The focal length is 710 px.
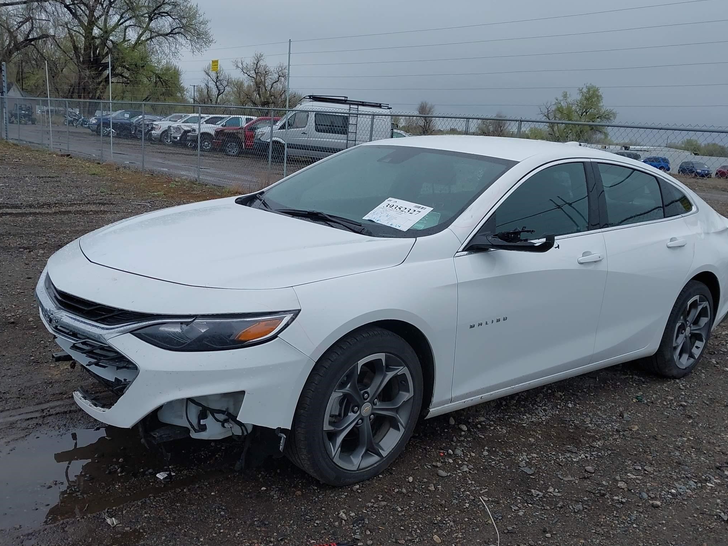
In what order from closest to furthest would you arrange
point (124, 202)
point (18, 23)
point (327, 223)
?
point (327, 223) < point (124, 202) < point (18, 23)

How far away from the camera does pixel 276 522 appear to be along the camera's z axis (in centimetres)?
307

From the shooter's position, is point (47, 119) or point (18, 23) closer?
point (47, 119)

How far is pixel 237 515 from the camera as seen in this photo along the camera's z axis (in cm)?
310

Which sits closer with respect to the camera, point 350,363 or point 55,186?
point 350,363

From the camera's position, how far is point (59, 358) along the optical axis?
3.55m

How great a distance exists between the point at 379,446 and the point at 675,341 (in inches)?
106

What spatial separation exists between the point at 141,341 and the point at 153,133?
19.9 m

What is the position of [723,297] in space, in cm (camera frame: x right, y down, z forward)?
(273, 19, 535)

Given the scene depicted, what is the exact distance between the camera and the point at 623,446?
13.4ft

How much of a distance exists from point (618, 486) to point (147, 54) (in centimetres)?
5277

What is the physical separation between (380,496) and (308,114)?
1198 cm

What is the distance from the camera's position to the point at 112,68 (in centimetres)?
5045

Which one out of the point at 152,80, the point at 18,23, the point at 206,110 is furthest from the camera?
the point at 152,80

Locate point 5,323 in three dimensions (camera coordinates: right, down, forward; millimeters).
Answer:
(-2698, 384, 5373)

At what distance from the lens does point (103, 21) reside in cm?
4859

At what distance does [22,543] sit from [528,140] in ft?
11.9

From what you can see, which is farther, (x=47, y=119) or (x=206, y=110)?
(x=47, y=119)

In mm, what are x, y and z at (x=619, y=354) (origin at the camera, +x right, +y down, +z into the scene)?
(1672, 531, 4603)

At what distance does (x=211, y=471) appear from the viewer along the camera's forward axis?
344 cm

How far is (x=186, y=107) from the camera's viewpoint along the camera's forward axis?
16.8 m

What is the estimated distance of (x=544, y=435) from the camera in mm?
4133

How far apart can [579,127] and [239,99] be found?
166 feet
